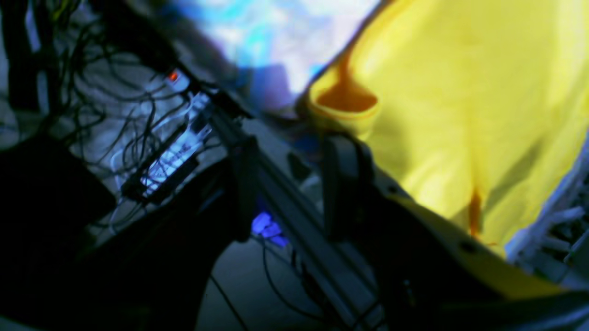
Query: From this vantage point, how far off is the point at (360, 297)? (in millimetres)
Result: From where the picture was taken, the point at (360, 297) is about 272 mm away.
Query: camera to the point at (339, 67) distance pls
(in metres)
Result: The distance from the camera to the point at (339, 67) is 0.13 m.
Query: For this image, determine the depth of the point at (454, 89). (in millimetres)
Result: The z-distance from the camera to the point at (454, 89) is 177 mm.
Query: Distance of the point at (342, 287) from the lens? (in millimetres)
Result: Seen from the camera, the point at (342, 287) lies at a depth of 285 mm.
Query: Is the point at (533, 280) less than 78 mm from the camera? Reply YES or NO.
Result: YES
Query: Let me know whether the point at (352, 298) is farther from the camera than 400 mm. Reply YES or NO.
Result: NO
